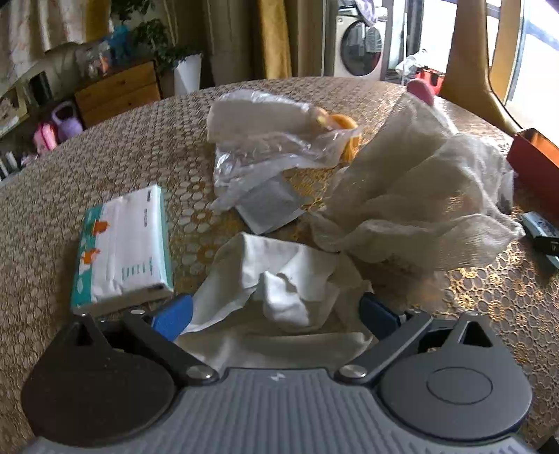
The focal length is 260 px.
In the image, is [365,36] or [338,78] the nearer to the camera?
[338,78]

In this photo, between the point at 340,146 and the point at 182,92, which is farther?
the point at 182,92

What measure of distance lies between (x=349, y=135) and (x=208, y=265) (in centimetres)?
18.2

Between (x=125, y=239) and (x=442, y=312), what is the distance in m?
0.244

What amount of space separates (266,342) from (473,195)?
0.543ft

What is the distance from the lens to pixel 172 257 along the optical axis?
0.642 feet

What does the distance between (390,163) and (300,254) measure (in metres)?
0.098

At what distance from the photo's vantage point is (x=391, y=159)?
0.182m

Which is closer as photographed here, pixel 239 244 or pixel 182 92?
pixel 239 244

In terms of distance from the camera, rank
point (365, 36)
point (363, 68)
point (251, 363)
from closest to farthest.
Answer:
point (251, 363), point (365, 36), point (363, 68)

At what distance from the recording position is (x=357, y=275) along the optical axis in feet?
0.538

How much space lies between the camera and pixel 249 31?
4.049 feet

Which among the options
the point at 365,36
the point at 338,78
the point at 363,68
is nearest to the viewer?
the point at 338,78

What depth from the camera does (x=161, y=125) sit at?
14.70 inches

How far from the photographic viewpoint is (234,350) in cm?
14.6

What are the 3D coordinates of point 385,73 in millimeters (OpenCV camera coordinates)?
(976, -1424, 1897)

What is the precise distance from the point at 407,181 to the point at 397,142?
40 mm

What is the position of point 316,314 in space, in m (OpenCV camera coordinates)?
(0.023, 0.049, 0.148)

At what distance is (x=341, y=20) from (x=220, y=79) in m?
0.907

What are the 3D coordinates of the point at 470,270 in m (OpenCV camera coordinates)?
(0.163, 0.033, 0.175)

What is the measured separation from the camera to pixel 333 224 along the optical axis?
0.187 meters

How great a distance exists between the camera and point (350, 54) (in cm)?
148.6

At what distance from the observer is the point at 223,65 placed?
4.598 ft
